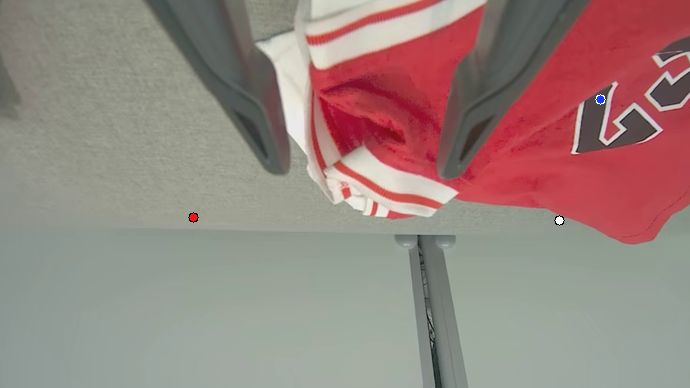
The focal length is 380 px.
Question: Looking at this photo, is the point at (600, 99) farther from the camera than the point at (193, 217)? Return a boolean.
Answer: False

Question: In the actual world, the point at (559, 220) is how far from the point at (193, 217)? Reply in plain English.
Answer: The 3D distance between the point at (559, 220) and the point at (193, 217) comes to 35.8 cm.

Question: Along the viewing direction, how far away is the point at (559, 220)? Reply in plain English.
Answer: The camera is separated from the point at (559, 220) by 37.3 cm.

